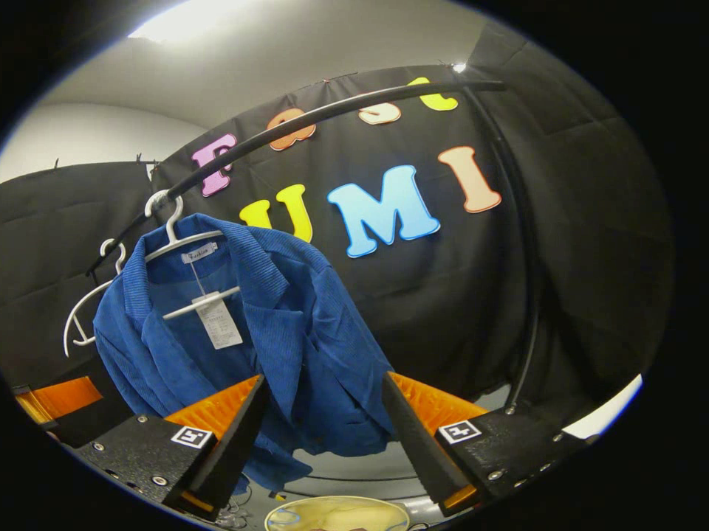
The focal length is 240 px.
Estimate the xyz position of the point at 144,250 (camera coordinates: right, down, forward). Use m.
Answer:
(-0.268, -0.025, 0.216)

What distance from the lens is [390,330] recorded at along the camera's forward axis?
870mm

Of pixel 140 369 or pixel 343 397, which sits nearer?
pixel 140 369

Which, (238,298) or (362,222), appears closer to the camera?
(238,298)

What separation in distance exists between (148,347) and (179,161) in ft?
3.955

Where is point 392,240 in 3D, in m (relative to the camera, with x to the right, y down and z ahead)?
(0.139, -0.101, 0.846)

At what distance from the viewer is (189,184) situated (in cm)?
22.4

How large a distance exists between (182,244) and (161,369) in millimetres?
195

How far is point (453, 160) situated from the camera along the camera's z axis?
31.16 inches

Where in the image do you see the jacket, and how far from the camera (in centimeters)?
(291, 346), 29.0 centimeters

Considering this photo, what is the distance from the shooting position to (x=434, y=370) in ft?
2.915

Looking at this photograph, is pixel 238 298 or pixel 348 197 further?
pixel 348 197

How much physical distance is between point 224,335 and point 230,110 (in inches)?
107.82

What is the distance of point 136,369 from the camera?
0.666 ft

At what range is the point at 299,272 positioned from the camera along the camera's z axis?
0.321 metres

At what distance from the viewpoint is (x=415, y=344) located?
87.1 centimetres

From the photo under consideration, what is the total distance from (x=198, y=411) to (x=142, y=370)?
271 mm

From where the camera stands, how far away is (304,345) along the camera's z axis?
0.305 m
